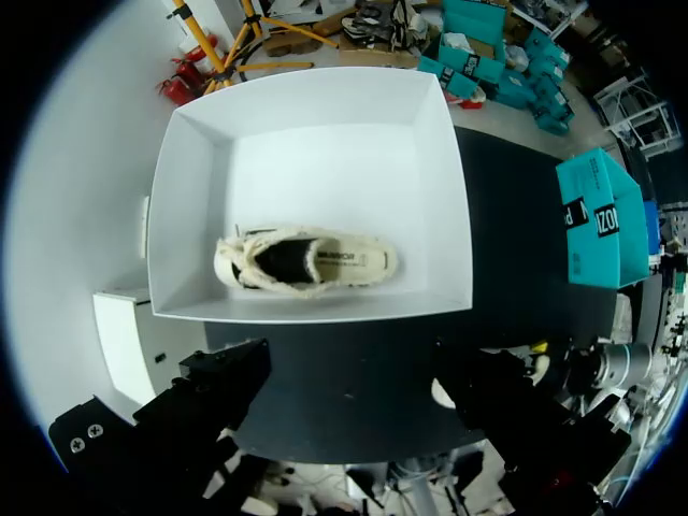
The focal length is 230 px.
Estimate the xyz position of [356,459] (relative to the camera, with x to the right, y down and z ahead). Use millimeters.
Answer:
(13, 415, 350)

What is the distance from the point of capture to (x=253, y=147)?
33.7 centimetres

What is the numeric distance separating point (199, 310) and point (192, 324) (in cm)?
72.1

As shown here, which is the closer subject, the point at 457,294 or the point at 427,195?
the point at 457,294

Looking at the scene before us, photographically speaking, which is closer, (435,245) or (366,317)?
(366,317)

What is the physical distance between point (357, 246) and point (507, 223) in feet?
0.956

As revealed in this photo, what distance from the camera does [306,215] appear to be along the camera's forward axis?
13.38 inches

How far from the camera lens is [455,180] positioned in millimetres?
217

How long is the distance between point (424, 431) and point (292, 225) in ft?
1.520

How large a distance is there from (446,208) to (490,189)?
18.7cm

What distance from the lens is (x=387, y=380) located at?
0.347m

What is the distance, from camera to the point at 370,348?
1.137 feet

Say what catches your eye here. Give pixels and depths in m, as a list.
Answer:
- white box (324, 119): 0.320 m

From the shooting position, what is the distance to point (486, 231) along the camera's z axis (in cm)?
34.7

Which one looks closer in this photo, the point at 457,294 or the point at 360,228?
the point at 457,294

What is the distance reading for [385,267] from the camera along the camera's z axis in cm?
30.8

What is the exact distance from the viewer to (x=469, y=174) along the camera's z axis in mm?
346

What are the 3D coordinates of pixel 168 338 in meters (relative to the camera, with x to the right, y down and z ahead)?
(-0.853, 0.346, 0.768)
